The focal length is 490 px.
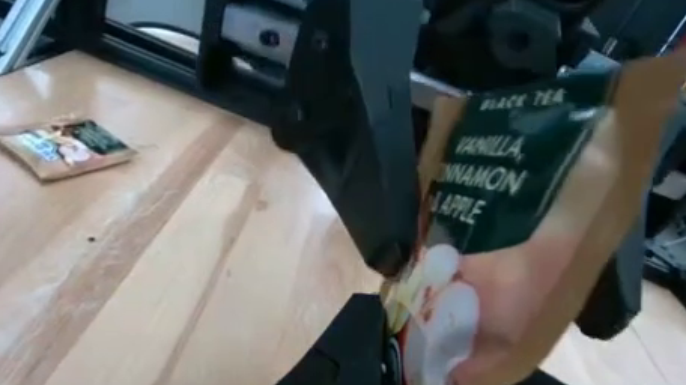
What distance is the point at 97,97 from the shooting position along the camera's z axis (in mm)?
433

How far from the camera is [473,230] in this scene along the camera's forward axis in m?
0.075

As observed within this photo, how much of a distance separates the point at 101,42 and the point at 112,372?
0.386 metres

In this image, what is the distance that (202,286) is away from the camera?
0.288 meters

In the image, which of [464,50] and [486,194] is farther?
[464,50]

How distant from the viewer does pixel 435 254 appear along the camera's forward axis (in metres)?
0.083

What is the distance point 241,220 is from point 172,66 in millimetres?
233

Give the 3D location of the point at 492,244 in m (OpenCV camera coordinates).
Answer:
(0.022, 0.008, 0.070)

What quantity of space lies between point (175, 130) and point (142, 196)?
0.376 ft

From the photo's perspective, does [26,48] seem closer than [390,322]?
No

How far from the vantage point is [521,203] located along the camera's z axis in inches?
2.71

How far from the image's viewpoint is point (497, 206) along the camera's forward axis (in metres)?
0.073

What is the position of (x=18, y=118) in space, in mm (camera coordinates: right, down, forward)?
(-238, -54, 361)

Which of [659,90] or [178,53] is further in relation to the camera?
[178,53]

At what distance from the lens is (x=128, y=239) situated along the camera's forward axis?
298 millimetres

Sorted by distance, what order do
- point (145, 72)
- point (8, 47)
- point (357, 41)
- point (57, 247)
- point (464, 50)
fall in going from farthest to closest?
point (145, 72) > point (8, 47) > point (57, 247) > point (464, 50) > point (357, 41)

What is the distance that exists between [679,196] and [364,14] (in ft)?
0.444

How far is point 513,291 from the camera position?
0.064m

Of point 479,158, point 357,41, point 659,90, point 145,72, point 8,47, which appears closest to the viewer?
point 659,90

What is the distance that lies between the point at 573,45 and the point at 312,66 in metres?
0.095

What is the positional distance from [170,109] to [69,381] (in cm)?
31.0

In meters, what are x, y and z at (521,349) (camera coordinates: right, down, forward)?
(0.023, 0.020, 0.061)

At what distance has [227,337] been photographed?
0.864 feet
